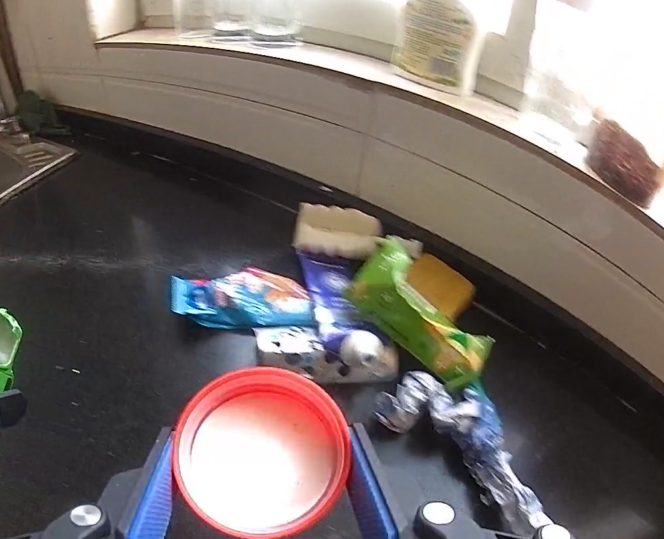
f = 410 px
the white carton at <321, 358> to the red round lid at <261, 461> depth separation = 20.1 centimeters
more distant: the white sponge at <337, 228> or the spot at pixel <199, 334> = The white sponge at <337, 228>
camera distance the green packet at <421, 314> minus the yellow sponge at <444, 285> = -7.2 centimeters
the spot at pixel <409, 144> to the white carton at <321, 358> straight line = 21.3 centimeters
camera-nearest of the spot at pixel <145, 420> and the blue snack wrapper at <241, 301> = The spot at pixel <145, 420>
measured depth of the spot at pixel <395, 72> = 37.2 centimeters
